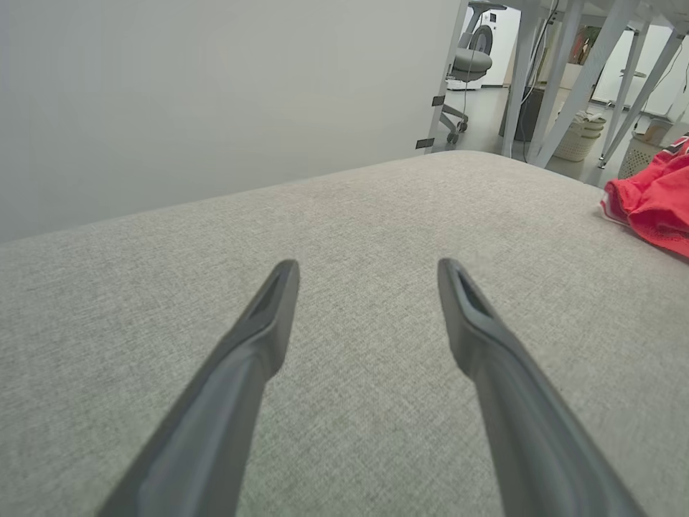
Along the camera's viewing axis, the grey wall at (146, 100) is 16.2 in out.
The distance from the camera to the point at (11, 205) is 14.9 in.
The point at (334, 98) lies at roughly 22.8 in from the camera.
